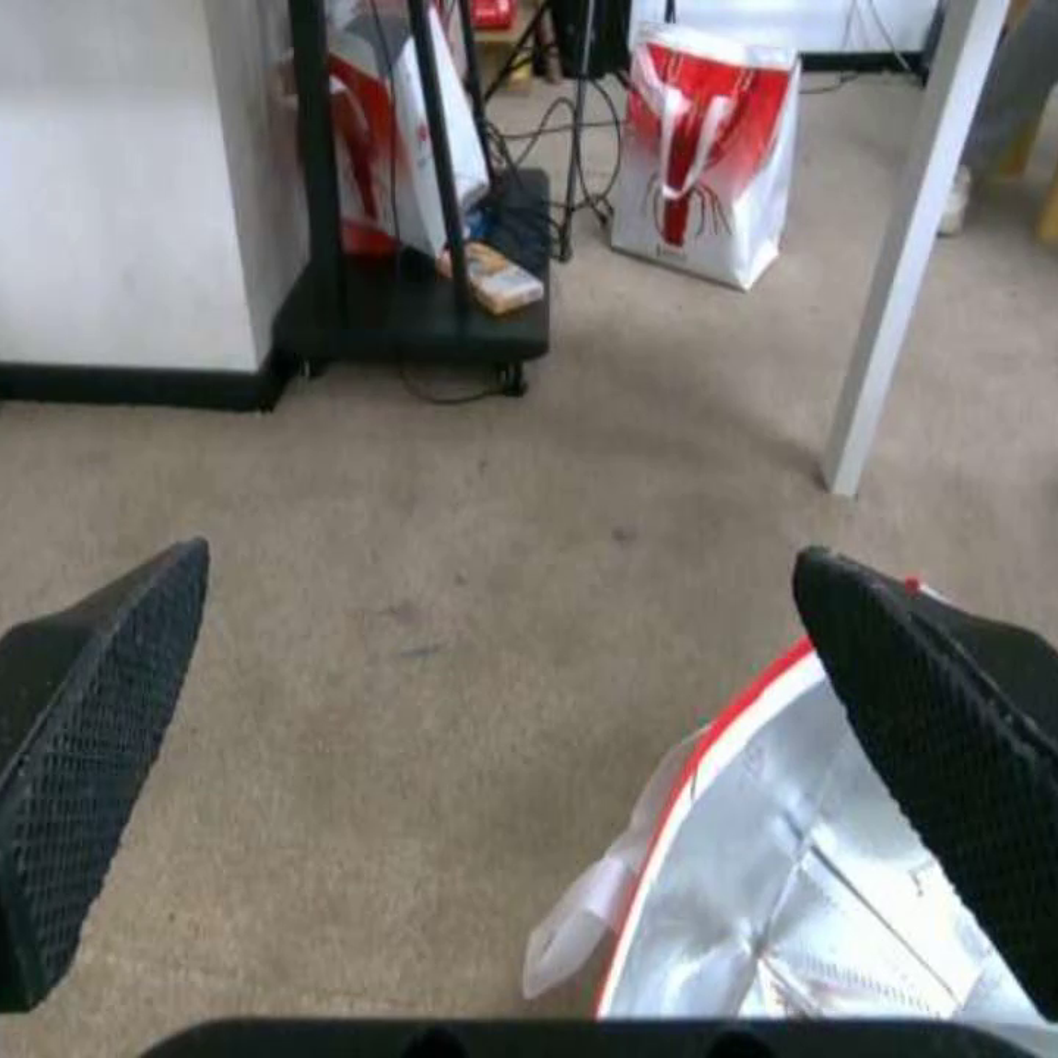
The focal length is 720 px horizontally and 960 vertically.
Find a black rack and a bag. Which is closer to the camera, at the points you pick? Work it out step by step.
Black rack: at (354, 306), depth ≈ 110.7 cm
Bag: at (711, 105), depth ≈ 122.4 cm
Comparison: 110.7 < 122.4
Answer: black rack
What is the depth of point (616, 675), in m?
0.713
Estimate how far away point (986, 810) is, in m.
0.084
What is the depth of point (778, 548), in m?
0.833
